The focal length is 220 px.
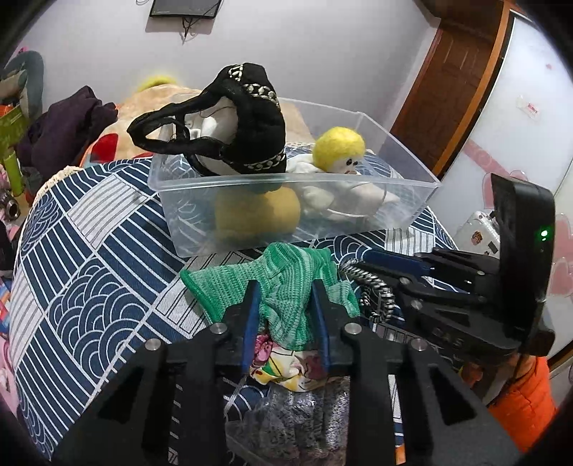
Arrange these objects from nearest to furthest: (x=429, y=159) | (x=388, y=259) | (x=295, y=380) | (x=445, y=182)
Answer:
(x=295, y=380) < (x=388, y=259) < (x=445, y=182) < (x=429, y=159)

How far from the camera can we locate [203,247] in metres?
0.149

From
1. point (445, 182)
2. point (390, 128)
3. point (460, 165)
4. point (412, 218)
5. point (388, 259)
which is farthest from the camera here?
point (390, 128)

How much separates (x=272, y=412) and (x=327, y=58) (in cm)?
185.9

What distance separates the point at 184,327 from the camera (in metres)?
0.119

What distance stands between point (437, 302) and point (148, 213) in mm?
229

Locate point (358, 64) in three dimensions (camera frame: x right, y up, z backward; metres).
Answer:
(0.594, 1.391, -1.366)

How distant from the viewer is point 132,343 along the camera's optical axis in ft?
0.328

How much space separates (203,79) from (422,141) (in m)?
1.927

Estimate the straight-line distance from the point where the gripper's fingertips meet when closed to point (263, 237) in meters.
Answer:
0.050

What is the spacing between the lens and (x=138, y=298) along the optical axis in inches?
4.70

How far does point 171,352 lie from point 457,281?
0.205 metres

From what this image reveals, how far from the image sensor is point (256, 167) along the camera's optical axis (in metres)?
0.118

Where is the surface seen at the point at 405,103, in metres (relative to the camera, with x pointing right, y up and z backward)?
(1.221, 1.321, -1.747)

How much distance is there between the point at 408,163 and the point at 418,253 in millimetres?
112

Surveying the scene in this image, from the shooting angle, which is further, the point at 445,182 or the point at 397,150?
the point at 445,182

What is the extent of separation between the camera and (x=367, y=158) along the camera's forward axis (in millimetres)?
285

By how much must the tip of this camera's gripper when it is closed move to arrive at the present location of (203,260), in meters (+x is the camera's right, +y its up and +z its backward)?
(-0.061, 0.014, -0.024)

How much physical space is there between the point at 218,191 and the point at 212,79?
4.773 feet

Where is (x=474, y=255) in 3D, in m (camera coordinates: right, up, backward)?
(0.184, -0.023, -0.157)

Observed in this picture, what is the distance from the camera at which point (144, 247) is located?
0.143 m

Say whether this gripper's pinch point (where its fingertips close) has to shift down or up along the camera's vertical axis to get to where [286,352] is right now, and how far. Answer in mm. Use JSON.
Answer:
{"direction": "down", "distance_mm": 28}

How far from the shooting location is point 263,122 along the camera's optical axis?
0.318 ft

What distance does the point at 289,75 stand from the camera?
50.92 inches

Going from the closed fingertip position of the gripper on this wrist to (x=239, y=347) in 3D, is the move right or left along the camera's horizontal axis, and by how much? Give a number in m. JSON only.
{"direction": "left", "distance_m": 0.017}

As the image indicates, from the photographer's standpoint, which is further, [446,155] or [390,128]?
[390,128]

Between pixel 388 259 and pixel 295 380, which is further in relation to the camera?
pixel 388 259
